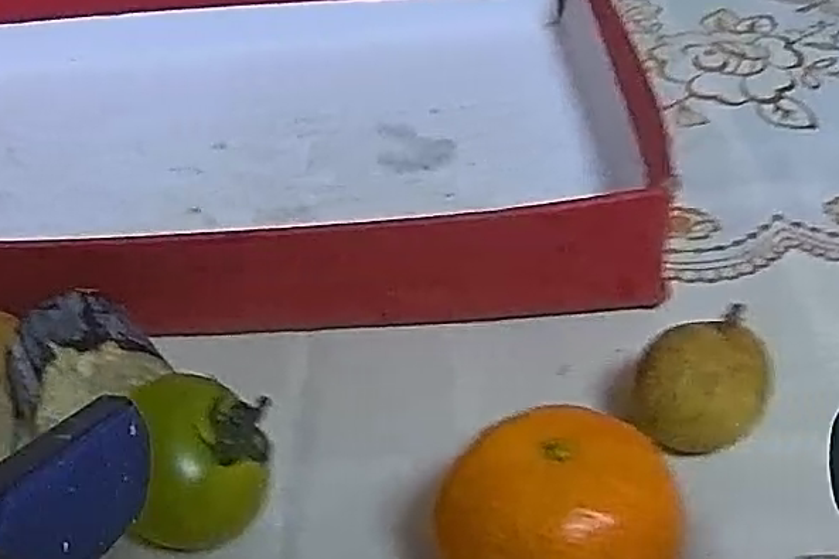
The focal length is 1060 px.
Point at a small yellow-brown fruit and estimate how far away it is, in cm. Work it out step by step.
Location: (701, 389)
Edge pixels: (662, 330), (731, 447)
Span in the image = √((731 − 662)² + (447 − 330)²) = 136 px
Physical span ≈ 2.9 cm
Distance from the camera = focal length × physical span / span in the image = 1060 × 2.9 / 136 = 22.6 cm
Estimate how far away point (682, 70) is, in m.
0.388
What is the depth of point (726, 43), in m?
0.407
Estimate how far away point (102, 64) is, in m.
0.397
